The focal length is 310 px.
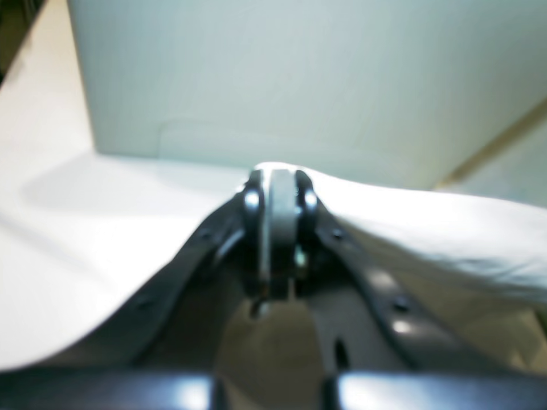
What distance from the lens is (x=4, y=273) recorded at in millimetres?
410

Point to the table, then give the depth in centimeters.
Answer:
(15, 257), 42.6 centimeters

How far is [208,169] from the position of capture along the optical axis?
0.62 m

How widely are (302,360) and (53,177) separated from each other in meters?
0.50

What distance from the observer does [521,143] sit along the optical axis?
0.76 meters

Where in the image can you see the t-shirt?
[471,240]

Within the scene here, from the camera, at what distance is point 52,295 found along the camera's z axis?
410 millimetres

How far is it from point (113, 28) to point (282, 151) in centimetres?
32.3

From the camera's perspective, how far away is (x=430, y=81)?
1.679 ft

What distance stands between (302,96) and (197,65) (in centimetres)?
16.8

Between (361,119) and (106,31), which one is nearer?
(106,31)

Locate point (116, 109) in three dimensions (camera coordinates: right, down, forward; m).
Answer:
(-0.233, -0.142, 0.459)

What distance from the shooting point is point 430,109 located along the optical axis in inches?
22.24

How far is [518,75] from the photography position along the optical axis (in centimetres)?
53.5

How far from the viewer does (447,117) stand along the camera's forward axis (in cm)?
58.9

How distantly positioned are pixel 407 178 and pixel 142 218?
1.915 ft

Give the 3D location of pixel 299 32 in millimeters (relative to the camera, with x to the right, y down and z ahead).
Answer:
(35, -226, 406)

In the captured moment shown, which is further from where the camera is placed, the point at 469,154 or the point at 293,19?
the point at 469,154

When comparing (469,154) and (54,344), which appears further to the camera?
(469,154)
